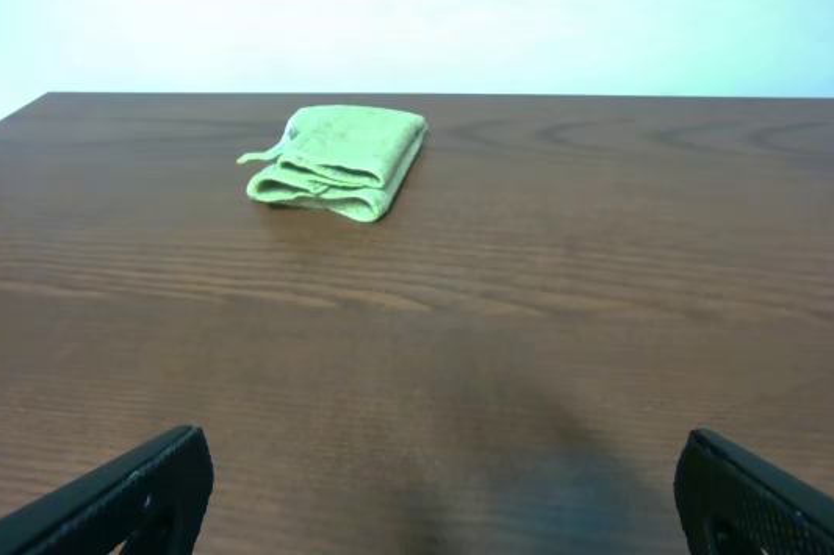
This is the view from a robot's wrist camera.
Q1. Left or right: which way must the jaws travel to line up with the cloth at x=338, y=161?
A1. Left.

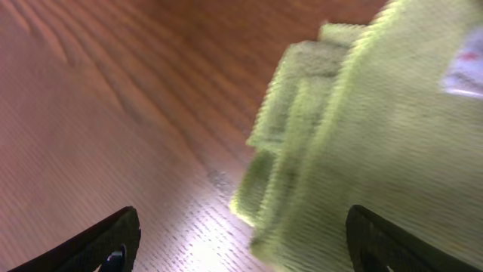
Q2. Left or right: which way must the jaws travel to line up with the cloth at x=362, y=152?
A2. Right.

